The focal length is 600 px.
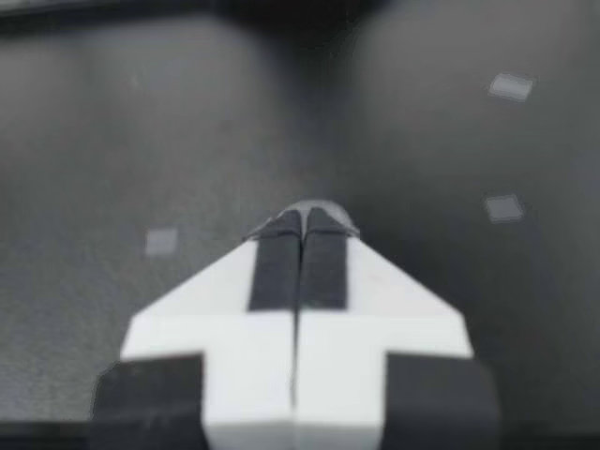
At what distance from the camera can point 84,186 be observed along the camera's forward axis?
1.405ft

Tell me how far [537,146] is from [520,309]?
0.14 meters

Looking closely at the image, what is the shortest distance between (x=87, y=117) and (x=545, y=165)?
1.159 ft

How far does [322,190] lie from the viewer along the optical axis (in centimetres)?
40.0

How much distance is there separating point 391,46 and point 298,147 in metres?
0.16

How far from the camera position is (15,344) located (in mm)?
337

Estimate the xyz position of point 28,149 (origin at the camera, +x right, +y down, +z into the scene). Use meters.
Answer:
(-0.210, -0.066, 0.467)

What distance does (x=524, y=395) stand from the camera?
28.6 cm

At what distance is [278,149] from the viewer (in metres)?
0.43

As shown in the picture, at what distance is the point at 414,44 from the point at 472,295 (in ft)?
0.91

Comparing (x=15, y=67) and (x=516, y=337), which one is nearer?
(x=516, y=337)

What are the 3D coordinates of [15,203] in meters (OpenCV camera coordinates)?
(-0.199, -0.021, 0.421)

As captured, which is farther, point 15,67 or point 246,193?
point 15,67

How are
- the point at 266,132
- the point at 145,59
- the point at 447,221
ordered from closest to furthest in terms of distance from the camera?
the point at 447,221, the point at 266,132, the point at 145,59

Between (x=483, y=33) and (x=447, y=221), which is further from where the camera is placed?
(x=483, y=33)

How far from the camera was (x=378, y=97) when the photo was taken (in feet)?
1.54

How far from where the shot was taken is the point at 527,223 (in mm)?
361

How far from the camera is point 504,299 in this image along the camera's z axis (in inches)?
12.78

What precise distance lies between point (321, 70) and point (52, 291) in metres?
0.28

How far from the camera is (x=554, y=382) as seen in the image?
0.29 m

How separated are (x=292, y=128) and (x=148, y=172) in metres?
0.11

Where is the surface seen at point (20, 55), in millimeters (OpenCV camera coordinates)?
(-271, -174, 583)

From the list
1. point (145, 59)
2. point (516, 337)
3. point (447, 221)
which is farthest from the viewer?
point (145, 59)
